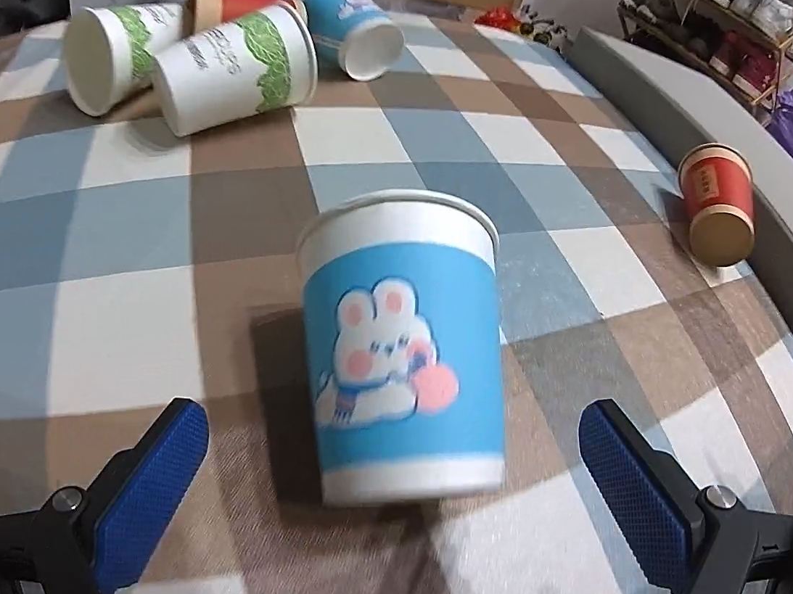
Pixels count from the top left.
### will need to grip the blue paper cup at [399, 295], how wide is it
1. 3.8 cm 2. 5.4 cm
2.

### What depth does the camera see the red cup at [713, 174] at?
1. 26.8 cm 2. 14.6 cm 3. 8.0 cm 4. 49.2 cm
1.

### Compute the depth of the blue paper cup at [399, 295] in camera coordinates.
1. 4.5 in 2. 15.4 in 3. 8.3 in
1.

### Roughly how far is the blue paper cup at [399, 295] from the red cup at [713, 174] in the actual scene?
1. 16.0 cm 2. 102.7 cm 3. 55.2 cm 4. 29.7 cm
4.

